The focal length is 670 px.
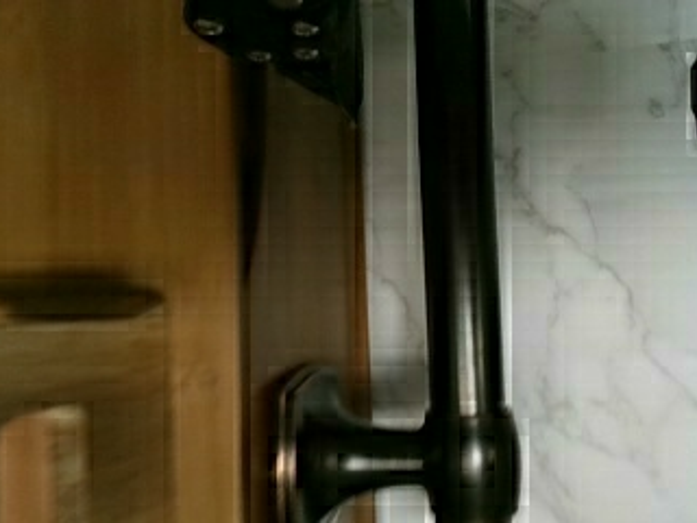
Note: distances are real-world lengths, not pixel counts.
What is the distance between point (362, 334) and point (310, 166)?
82mm

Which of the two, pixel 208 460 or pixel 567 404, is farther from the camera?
pixel 567 404

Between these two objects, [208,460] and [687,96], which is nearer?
[208,460]

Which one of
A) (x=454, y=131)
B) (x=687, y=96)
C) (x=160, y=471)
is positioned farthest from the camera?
(x=687, y=96)

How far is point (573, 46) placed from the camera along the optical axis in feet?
0.845

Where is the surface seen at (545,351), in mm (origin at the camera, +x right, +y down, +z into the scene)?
(77, 35, 258)

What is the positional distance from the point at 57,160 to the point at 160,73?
0.033 meters

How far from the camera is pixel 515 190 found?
0.861 feet

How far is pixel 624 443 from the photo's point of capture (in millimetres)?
249

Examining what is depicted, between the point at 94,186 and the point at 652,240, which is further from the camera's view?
the point at 652,240

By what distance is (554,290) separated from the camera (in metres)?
0.257

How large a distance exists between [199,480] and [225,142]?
76 mm

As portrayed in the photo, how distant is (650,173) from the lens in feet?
0.816

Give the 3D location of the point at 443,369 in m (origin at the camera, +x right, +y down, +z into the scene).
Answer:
(0.026, 0.030, 0.186)

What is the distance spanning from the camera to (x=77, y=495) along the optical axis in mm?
125

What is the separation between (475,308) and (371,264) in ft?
0.315

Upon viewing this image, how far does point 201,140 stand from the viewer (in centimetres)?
15.8

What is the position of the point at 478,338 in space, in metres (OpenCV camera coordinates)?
(0.036, 0.021, 0.184)

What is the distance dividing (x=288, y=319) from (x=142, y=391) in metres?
0.053

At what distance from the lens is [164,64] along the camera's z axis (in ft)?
0.528

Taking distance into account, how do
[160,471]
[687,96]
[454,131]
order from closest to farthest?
[160,471]
[454,131]
[687,96]

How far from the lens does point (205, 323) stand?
155 mm

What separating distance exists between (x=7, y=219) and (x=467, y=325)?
12.0cm
